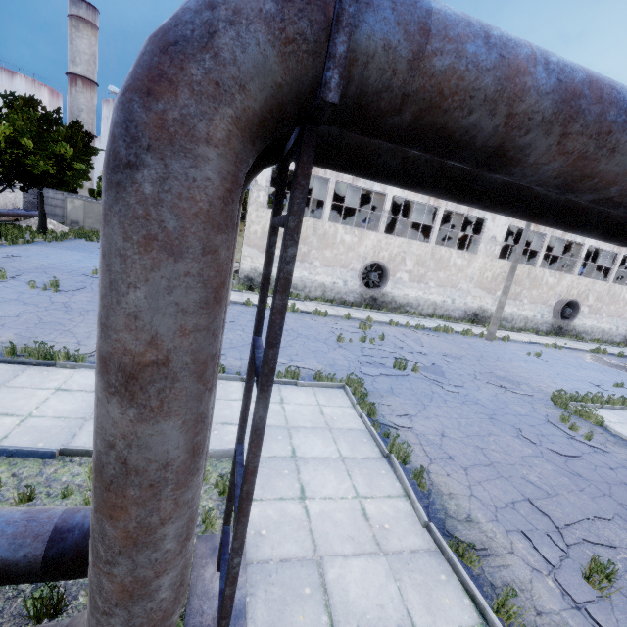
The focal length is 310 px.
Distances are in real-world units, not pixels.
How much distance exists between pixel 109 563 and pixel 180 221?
1.85m

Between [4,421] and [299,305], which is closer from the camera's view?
[4,421]

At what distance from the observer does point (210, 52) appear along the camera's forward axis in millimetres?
1153

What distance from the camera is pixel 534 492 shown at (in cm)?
664

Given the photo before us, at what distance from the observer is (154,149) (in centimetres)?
120

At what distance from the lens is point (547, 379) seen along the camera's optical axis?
14.7 m

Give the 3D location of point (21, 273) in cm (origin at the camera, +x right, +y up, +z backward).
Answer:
(-1337, 181, -1434)

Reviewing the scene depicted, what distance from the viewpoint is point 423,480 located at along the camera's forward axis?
6.32 metres

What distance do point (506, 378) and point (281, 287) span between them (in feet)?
48.4

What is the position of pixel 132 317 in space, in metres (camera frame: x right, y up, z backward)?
(-0.78, -0.02, -1.35)

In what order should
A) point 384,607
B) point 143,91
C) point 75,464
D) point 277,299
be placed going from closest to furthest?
point 143,91, point 277,299, point 384,607, point 75,464

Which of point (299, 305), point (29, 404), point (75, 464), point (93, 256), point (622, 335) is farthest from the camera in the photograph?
point (622, 335)

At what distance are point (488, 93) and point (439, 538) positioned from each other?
5815 mm

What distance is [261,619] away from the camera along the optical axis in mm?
3557

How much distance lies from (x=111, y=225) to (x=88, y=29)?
100 m

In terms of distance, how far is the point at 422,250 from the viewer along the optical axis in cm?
2270

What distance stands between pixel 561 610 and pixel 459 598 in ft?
4.85

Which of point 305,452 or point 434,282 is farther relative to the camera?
point 434,282

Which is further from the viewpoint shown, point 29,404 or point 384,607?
point 29,404

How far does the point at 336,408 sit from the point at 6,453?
255 inches

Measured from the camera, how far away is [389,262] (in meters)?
22.4

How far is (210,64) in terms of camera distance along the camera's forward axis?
1.16 metres

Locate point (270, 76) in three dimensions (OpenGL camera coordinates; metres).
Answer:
(-0.17, 0.94, -1.24)
